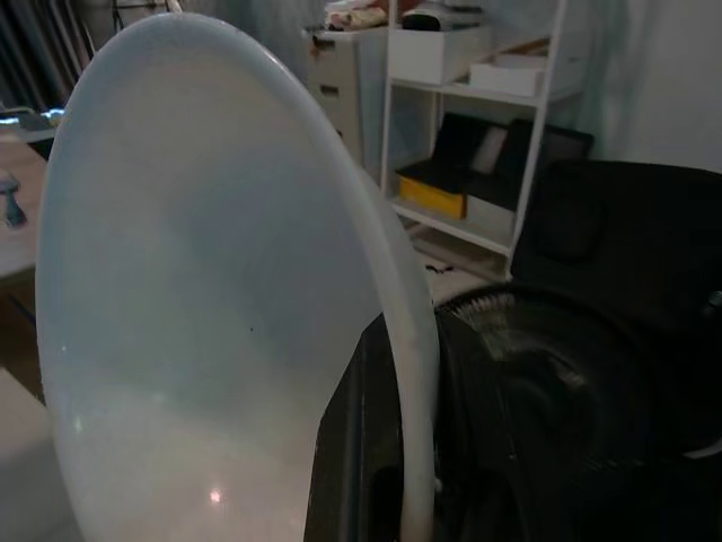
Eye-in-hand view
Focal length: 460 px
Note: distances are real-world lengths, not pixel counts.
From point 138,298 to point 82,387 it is 3.8 centimetres.
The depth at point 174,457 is 15.5 centimetres.
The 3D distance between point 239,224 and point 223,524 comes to 9.3 centimetres.
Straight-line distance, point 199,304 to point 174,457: 5.3 centimetres.
